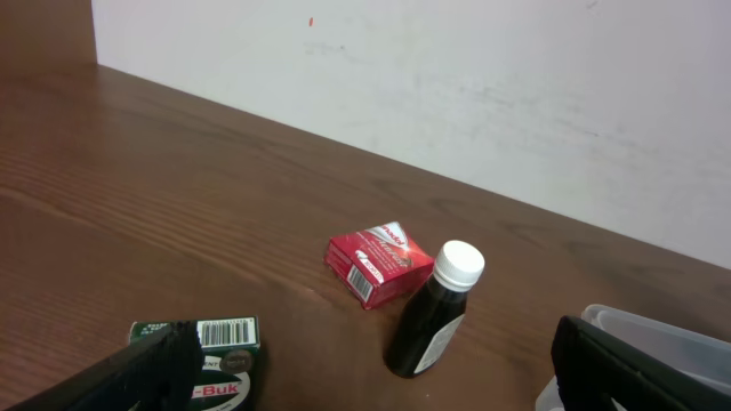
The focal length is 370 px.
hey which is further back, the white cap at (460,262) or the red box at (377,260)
the red box

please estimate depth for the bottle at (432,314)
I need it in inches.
10.1 inches

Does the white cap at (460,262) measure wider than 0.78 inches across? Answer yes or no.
yes

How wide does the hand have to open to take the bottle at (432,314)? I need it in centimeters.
3.8 centimeters

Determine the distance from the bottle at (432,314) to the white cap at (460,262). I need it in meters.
0.044 meters

